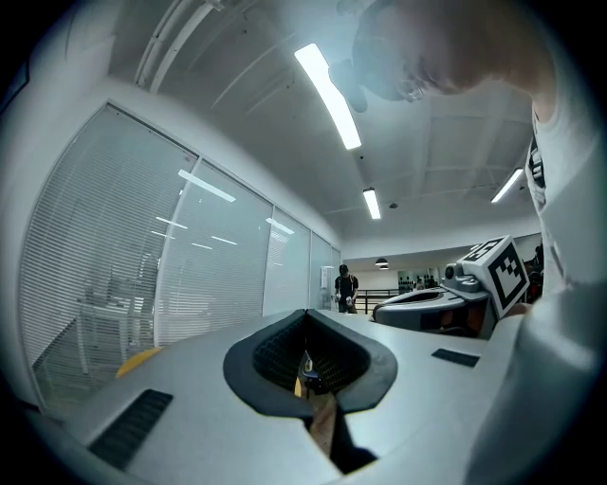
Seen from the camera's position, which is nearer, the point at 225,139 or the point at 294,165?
the point at 225,139

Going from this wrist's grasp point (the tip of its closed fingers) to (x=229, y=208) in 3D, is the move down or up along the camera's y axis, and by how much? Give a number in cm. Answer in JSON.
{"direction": "up", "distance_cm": 40.1}

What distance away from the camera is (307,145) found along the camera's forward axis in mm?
2234

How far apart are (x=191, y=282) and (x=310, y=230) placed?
215.0 centimetres

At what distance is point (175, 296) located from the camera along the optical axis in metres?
0.885

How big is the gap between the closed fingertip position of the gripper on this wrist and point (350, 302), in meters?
2.877

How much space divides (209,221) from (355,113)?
2.433 meters

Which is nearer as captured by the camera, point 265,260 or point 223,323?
point 223,323

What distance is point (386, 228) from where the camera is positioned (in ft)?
12.638

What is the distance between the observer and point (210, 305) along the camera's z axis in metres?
1.110

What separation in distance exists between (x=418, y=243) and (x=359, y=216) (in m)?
1.874

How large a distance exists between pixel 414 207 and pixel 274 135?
4067 millimetres

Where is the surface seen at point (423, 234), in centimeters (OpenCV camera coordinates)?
(337.0, -20.3, 329.1)

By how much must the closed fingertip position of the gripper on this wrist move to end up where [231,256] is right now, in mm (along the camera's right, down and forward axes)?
(-729, 96, 1264)

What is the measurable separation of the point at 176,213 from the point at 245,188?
2.712ft

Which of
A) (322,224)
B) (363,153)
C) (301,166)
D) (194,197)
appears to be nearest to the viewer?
(194,197)

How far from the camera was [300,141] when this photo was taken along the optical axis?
2.163m

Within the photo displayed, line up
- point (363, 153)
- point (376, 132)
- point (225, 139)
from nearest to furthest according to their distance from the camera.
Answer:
1. point (225, 139)
2. point (376, 132)
3. point (363, 153)

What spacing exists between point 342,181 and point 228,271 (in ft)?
9.318

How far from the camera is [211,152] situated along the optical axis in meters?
1.198

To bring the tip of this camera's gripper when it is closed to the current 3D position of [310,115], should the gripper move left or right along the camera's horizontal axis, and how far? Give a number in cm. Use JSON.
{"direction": "right", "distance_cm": 11.4}

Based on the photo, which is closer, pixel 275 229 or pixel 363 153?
pixel 275 229

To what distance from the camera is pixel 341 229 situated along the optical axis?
4.468m

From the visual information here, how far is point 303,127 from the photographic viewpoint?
1.917m

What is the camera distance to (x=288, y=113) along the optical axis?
1694 millimetres

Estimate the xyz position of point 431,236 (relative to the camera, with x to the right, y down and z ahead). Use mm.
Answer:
(3550, -149, 3170)

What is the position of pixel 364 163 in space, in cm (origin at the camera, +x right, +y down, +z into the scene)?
(123.0, -155.4, 249.4)
